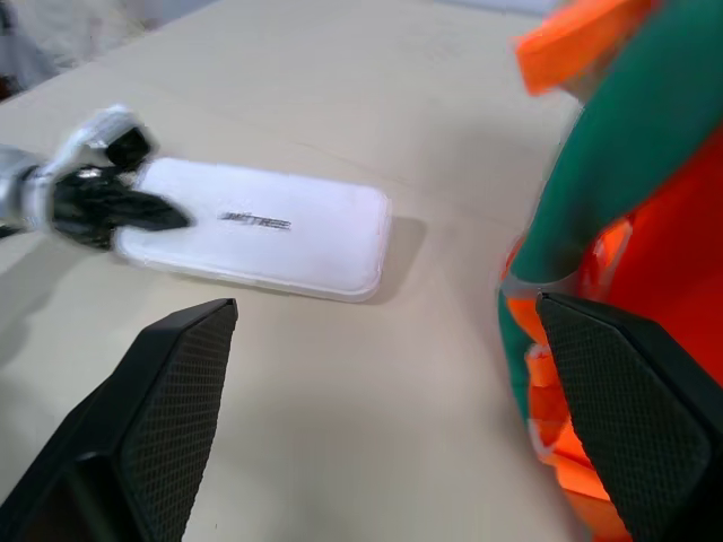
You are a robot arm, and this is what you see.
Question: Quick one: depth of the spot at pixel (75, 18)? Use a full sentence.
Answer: The distance between the lens and the spot at pixel (75, 18) is 95.4cm.

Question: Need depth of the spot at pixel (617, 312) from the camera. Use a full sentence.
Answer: In this image, the depth of the spot at pixel (617, 312) is roughly 8.0cm.

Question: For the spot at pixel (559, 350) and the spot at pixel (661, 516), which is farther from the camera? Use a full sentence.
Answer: Between the spot at pixel (661, 516) and the spot at pixel (559, 350), the one that lies farther from the camera is the spot at pixel (559, 350).

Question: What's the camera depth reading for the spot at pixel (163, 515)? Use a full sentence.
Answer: The spot at pixel (163, 515) sits 6.4cm from the camera.

